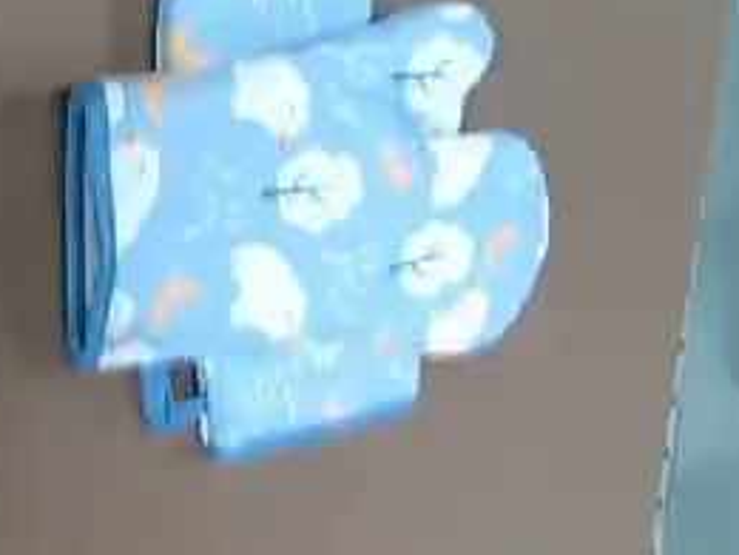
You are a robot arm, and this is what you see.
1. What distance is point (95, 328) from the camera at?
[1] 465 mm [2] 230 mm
1
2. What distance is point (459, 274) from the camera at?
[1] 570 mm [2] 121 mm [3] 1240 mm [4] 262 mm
1
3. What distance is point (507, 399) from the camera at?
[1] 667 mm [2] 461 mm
1
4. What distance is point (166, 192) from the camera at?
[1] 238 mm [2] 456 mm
2
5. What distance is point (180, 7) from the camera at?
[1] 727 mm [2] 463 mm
2
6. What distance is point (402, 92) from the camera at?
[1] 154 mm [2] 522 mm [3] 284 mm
2
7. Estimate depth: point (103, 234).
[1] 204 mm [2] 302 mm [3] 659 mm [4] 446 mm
4
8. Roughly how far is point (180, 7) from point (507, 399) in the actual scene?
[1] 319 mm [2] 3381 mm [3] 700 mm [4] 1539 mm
1
